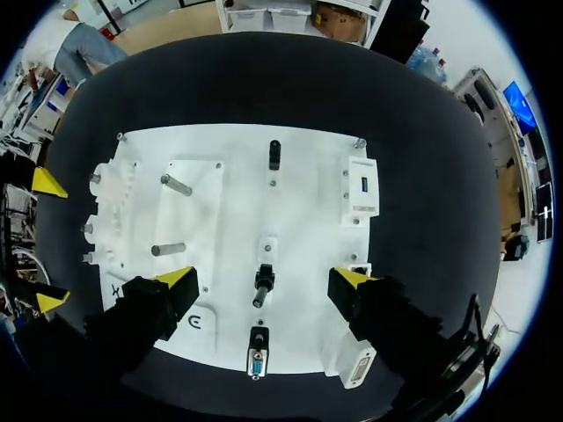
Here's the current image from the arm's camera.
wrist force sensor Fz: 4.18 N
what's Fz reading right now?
Fz is reading 4.18 N.
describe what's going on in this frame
A wide-angle view looks down on a dark tabletop holding a white board fitted with metal pins, connectors and white blocks. Black gripper parts with yellow tips reach in from the lower left and right. Around the table there's a cluttered room with shelving, a screen and part of a person in jeans.
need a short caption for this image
A white connector task board on a dark table, seen from above through a wide-angle robot camera.
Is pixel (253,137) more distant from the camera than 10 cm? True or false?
true
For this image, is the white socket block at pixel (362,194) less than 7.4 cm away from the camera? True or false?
false
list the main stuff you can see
A white board, metal pins, black and white connector pieces, a connector with a blue face, black gripper parts with yellow tips, a dark table, shelving, water bottles, a lit blue screen and a person's jeans.
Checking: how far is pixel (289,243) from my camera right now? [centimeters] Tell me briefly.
Somewhere near 15.2 cm.
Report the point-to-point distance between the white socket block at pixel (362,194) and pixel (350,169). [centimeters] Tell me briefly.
Somewhere around 2.3 cm.
